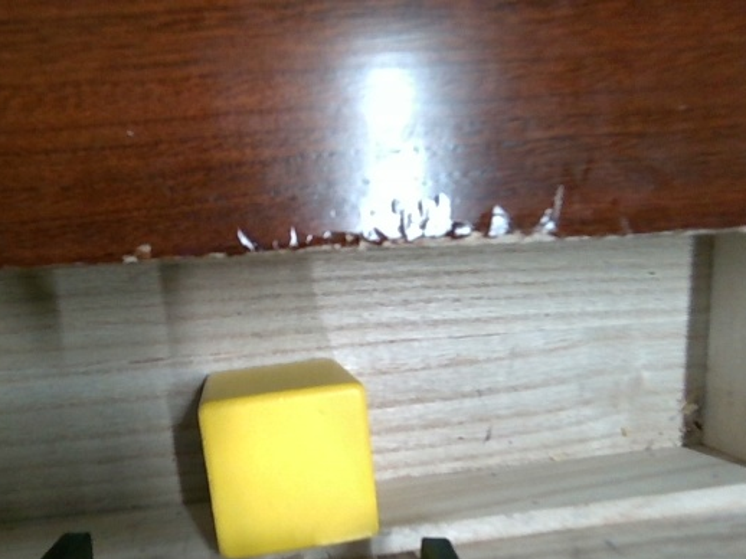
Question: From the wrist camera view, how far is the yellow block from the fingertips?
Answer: 1.1in

